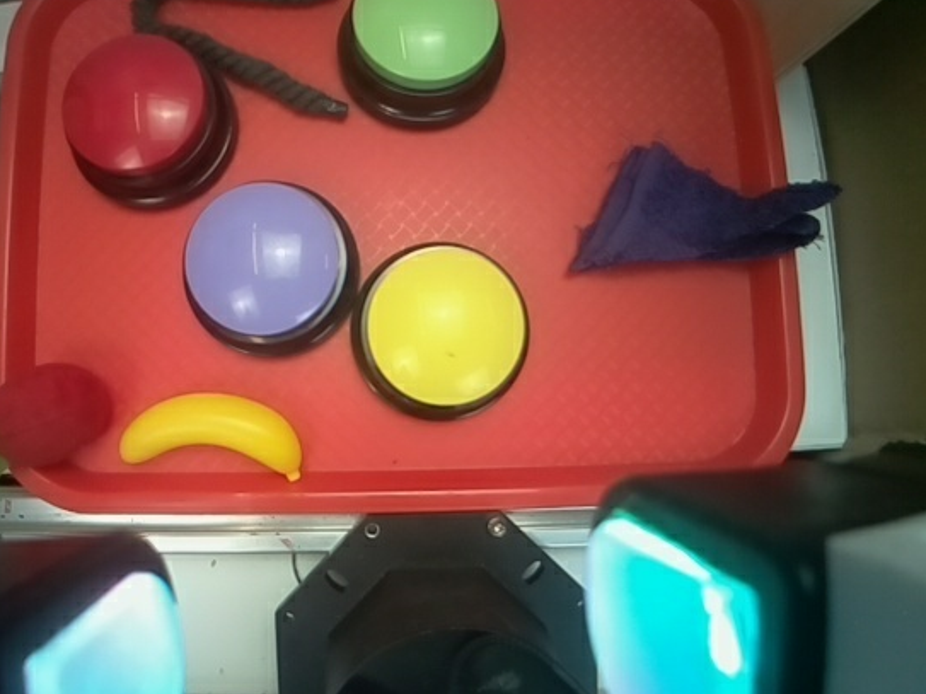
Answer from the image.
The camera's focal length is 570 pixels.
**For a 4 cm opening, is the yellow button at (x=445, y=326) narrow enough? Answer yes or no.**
No

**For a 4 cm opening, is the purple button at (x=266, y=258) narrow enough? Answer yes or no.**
No

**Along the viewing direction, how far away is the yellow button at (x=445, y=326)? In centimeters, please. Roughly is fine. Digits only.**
25

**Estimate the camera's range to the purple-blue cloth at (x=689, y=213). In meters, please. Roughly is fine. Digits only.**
0.28

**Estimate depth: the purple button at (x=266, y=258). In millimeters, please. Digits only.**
252

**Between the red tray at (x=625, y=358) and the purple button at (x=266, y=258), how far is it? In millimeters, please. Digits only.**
183

